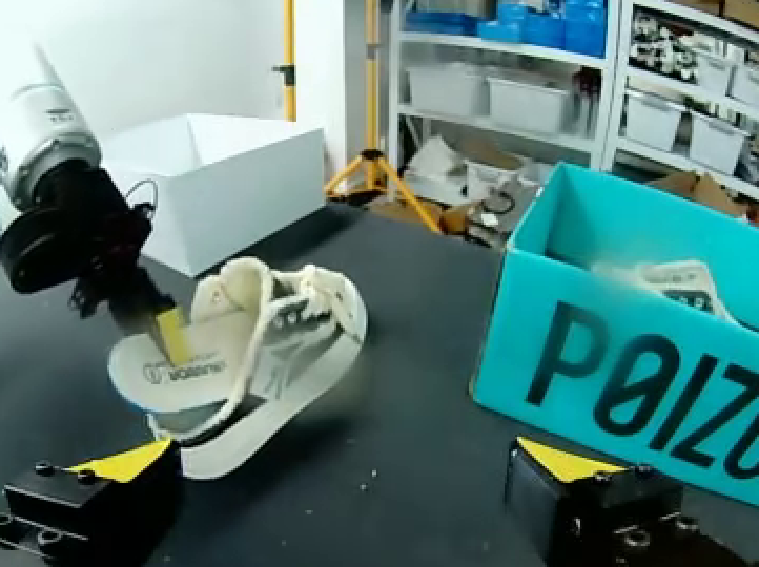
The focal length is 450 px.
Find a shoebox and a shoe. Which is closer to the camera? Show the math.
Shoebox: at (652, 404), depth ≈ 27.5 cm
Shoe: at (274, 339), depth ≈ 33.8 cm
Comparison: 27.5 < 33.8
Answer: shoebox
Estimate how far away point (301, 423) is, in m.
0.36
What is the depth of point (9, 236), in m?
0.24
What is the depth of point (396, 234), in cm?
66.8
